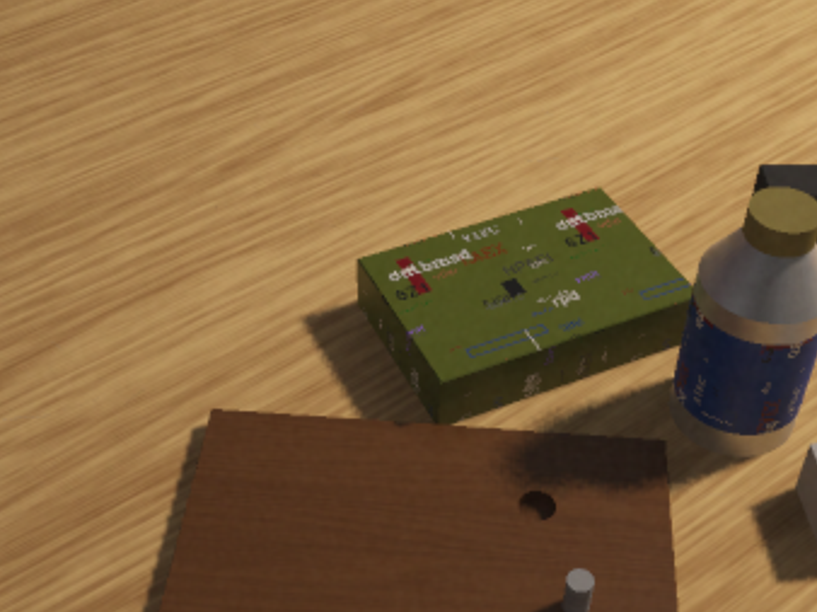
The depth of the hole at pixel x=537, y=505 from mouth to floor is 0.3 inches.
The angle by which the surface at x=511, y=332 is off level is 0 deg.
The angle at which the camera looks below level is 43 deg.
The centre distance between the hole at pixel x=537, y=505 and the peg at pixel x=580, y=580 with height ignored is 2.1 inches.
